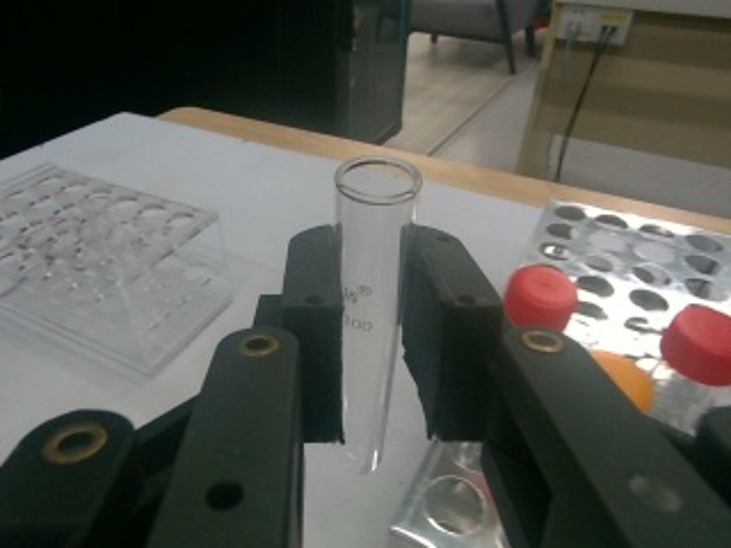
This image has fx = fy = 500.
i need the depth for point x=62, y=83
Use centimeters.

approximately 95.4 centimeters

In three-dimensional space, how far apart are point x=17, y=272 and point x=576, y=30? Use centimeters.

approximately 145.0 centimeters

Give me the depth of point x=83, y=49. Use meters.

approximately 0.978 meters

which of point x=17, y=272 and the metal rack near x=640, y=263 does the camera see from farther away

point x=17, y=272

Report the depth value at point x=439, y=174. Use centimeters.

approximately 55.6 centimeters

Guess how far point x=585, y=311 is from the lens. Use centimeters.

approximately 23.7 centimeters

